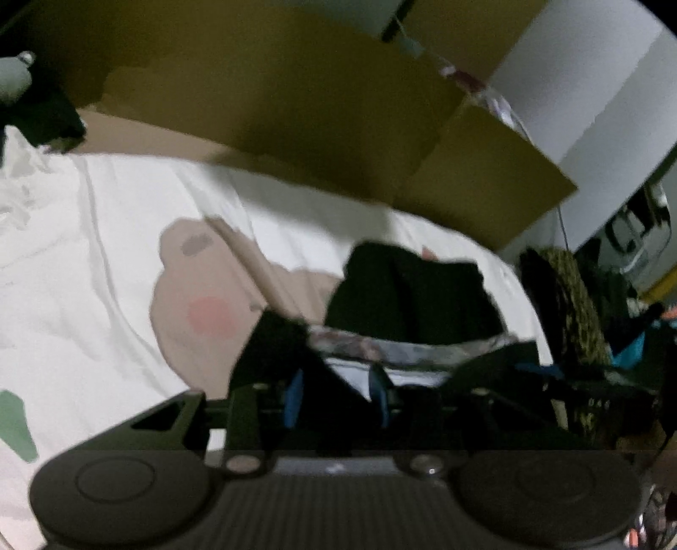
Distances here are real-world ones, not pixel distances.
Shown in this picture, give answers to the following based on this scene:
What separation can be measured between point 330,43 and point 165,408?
39.4cm

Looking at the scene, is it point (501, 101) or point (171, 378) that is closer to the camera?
point (171, 378)

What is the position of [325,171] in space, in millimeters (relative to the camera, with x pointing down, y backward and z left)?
(-168, -421, 20)

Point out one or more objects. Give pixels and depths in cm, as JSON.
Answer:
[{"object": "cardboard", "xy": [296, 97], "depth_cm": 34.6}]

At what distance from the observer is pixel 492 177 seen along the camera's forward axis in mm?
374

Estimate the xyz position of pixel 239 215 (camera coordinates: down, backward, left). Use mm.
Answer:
(-72, -283, 95)

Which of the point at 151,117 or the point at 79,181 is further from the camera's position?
the point at 151,117

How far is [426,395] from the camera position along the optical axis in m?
0.091

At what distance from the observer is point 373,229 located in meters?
0.374

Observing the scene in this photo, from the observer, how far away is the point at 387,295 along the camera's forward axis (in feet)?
0.894

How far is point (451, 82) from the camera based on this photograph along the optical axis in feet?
1.013

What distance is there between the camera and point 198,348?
19.9cm

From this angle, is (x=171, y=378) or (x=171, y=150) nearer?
(x=171, y=378)

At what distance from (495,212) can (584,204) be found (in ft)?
0.615

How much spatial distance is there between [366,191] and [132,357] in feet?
1.218

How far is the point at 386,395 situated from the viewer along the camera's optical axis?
0.100 m

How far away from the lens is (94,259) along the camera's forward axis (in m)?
0.189

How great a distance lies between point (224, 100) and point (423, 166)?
28.3cm
